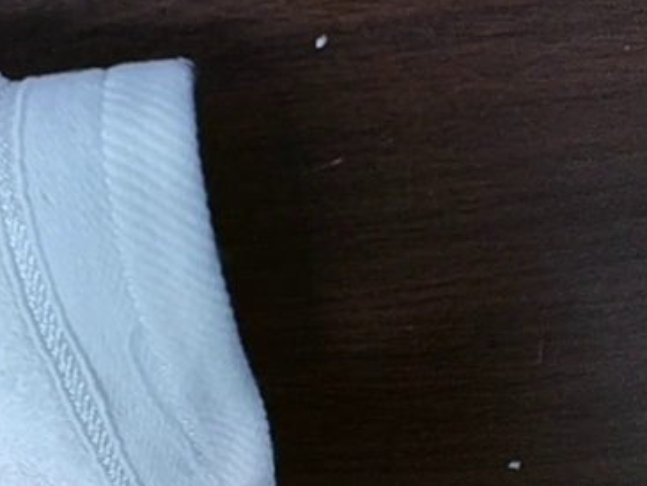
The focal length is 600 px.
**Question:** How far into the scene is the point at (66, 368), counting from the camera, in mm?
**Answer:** approx. 96 millimeters

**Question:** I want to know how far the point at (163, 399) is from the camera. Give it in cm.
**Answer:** approx. 9.6 centimeters

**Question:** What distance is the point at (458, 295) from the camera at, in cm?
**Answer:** approx. 10.3 centimeters

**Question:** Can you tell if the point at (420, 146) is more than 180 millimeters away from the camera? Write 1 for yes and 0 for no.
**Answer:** 0

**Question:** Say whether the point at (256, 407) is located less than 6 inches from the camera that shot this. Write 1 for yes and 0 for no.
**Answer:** 1

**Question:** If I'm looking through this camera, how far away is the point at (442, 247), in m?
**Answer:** approx. 0.102 meters

